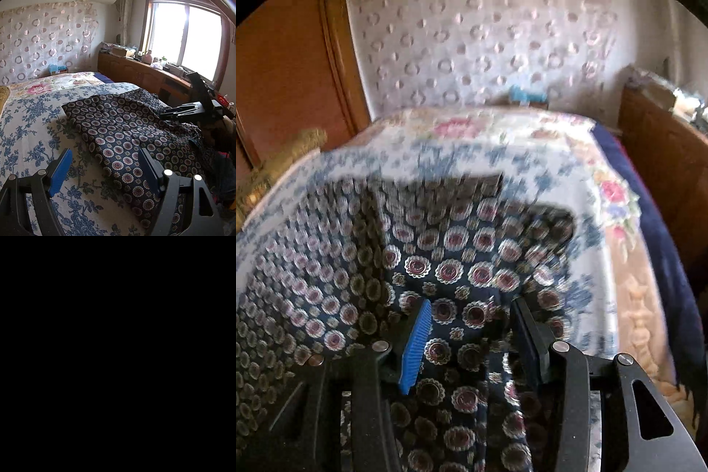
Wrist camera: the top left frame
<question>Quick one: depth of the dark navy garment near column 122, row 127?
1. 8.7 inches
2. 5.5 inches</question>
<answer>1</answer>
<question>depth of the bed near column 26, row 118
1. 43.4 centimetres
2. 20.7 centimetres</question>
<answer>2</answer>
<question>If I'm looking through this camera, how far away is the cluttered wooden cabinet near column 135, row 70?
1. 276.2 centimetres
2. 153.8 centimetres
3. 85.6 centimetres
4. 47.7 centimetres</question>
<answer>2</answer>
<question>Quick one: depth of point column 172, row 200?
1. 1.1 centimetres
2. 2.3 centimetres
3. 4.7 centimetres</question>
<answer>3</answer>
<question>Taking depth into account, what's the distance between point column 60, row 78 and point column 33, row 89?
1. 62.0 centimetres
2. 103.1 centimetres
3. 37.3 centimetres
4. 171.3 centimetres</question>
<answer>3</answer>
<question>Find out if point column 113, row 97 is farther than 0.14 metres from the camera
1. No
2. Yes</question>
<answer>2</answer>
